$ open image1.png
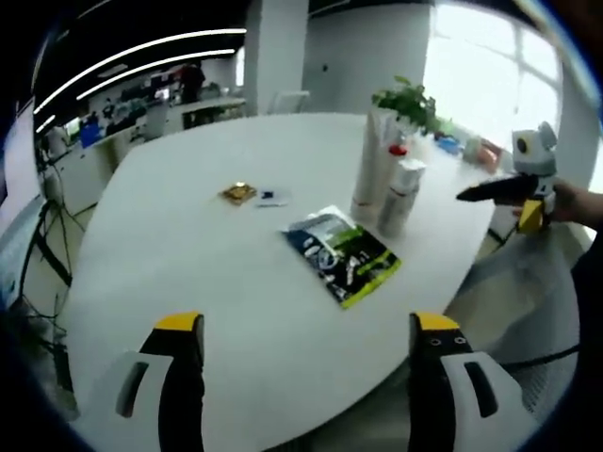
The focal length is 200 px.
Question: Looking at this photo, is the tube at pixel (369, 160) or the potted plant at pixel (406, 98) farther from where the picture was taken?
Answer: The potted plant

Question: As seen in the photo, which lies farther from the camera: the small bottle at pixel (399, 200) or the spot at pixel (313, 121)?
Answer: The spot at pixel (313, 121)

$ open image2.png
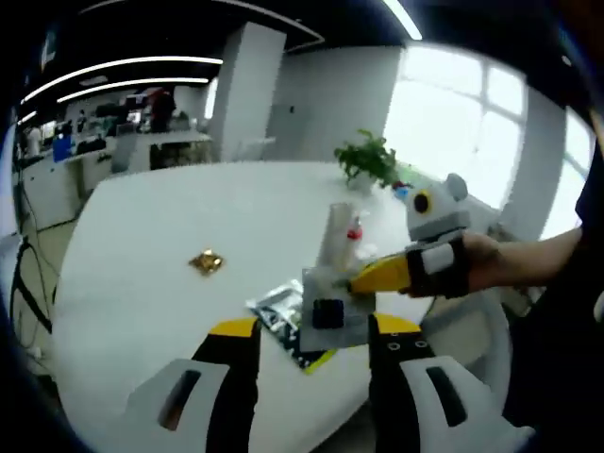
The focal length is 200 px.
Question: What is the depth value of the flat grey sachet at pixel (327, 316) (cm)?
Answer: Approximately 12.9 centimetres

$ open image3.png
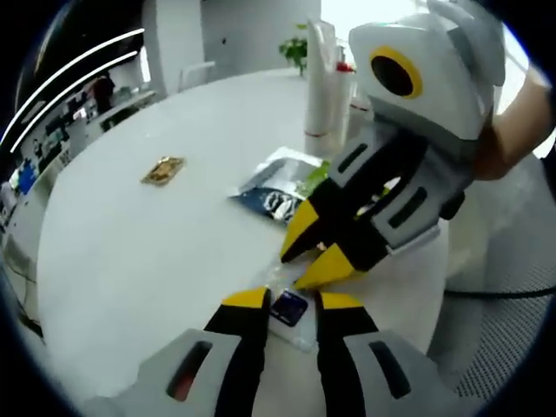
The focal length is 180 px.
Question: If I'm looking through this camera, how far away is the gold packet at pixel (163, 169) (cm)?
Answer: Approximately 23.9 centimetres

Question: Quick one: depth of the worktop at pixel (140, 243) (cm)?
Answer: Approximately 15.4 centimetres

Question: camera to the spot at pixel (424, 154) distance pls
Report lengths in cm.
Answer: Approximately 7.7 centimetres

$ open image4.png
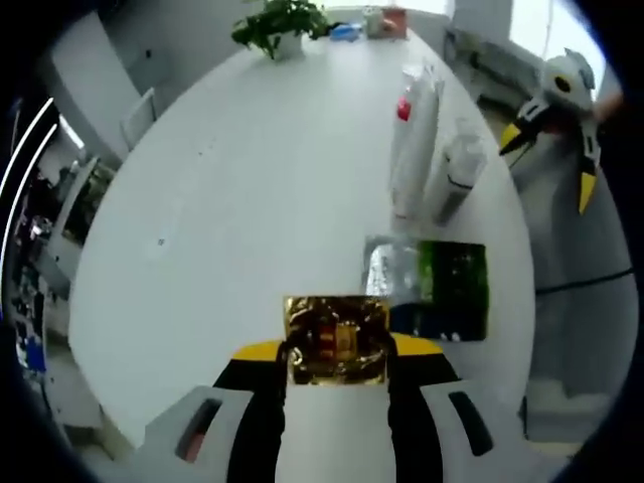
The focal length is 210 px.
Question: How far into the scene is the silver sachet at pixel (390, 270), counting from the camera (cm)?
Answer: Approximately 22.8 centimetres

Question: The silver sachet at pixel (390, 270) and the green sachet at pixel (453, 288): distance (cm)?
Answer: Approximately 7.7 centimetres

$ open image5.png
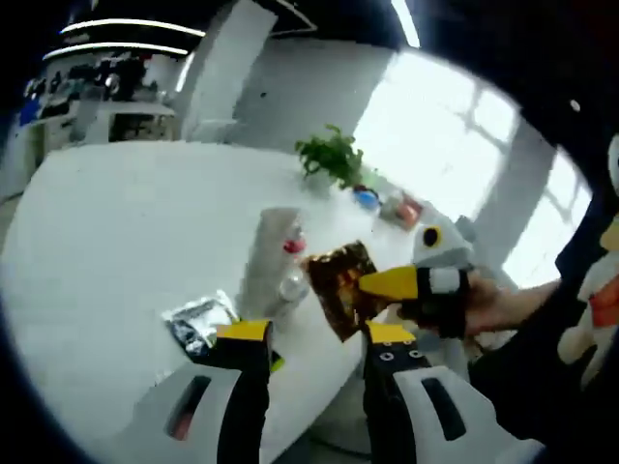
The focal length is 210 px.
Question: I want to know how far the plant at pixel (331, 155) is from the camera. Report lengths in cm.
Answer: Approximately 93.8 centimetres

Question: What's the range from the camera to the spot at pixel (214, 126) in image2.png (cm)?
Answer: Approximately 255.6 centimetres

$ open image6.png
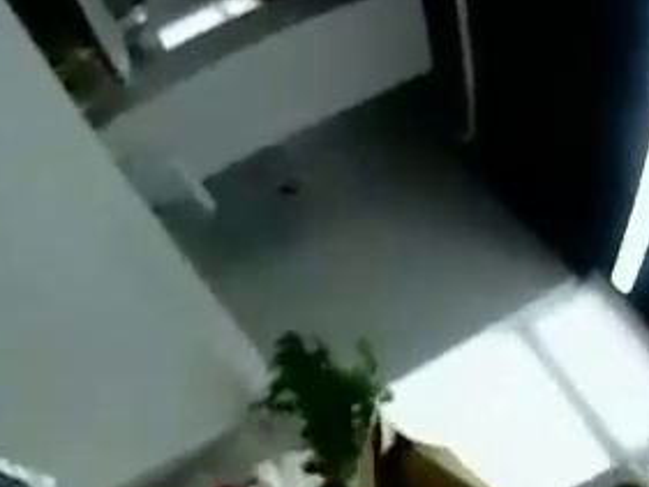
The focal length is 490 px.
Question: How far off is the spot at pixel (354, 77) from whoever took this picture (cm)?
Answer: Approximately 322.0 centimetres

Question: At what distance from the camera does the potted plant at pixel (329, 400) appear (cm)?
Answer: Approximately 108.3 centimetres

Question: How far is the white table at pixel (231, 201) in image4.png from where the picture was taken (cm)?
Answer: Approximately 30.7 centimetres

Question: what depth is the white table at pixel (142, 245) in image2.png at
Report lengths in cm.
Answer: Approximately 35.8 centimetres

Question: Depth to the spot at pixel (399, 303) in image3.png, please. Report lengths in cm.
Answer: Approximately 11.5 centimetres

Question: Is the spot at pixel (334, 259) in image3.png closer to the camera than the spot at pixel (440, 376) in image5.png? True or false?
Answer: False

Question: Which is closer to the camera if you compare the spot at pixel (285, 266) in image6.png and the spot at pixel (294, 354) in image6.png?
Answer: The spot at pixel (294, 354) in image6.png

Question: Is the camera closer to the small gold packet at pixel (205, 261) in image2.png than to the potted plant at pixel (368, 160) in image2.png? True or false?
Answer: True

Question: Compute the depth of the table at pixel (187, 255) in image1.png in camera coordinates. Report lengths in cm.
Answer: Approximately 25.3 centimetres

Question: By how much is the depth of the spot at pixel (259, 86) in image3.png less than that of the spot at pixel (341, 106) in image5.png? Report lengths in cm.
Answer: 168.6 centimetres

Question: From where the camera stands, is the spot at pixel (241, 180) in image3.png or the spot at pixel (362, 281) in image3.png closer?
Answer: The spot at pixel (362, 281) in image3.png

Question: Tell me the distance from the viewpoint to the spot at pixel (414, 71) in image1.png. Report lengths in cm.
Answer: Approximately 166.5 centimetres

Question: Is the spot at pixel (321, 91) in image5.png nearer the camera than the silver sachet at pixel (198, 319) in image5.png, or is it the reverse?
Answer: The silver sachet at pixel (198, 319) in image5.png

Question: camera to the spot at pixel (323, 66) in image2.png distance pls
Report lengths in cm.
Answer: Approximately 251.4 centimetres

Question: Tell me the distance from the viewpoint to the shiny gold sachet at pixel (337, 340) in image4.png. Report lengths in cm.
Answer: Approximately 11.4 centimetres

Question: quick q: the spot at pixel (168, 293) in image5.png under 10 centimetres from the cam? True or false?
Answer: False

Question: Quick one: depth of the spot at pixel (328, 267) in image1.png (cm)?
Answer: Approximately 25.4 centimetres

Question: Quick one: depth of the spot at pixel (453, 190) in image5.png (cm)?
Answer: Approximately 196.1 centimetres

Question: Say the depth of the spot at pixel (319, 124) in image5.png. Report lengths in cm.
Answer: Approximately 253.1 centimetres

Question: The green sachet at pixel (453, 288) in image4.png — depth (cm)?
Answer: Approximately 20.7 centimetres

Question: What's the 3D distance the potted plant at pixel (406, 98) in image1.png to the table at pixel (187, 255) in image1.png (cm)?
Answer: Approximately 107.2 centimetres

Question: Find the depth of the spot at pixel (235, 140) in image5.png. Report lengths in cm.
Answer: Approximately 326.4 centimetres

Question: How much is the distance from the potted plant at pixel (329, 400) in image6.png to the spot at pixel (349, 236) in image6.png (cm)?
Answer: Approximately 232.6 centimetres

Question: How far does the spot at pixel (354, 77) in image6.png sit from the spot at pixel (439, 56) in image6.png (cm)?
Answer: Approximately 92.3 centimetres

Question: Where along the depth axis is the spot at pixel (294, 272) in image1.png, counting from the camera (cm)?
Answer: Approximately 25.0 centimetres

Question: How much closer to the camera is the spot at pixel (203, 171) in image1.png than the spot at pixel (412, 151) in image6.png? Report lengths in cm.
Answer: 329.7 centimetres

